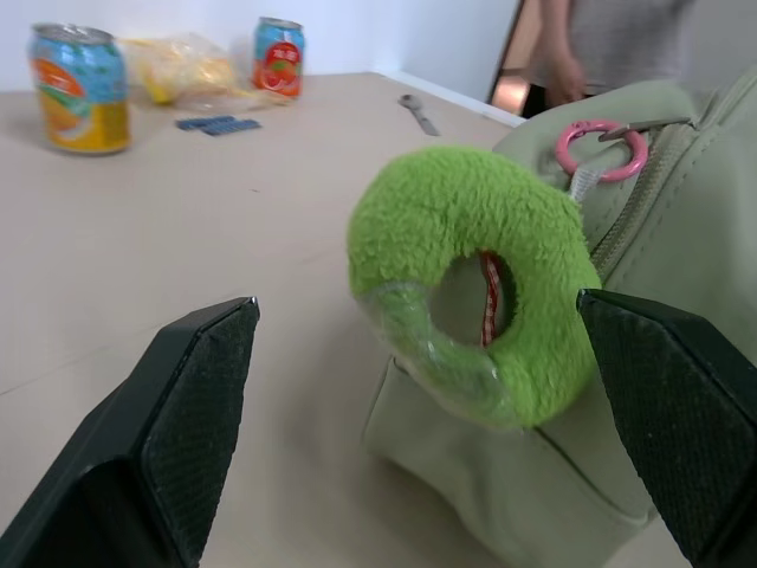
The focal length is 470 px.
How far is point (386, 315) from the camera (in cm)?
11.7
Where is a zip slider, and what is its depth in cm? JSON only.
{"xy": [634, 127], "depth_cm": 13.4}
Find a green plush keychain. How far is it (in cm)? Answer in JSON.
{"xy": [440, 206], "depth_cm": 11.6}
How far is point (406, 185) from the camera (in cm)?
11.8
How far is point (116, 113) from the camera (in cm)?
36.7
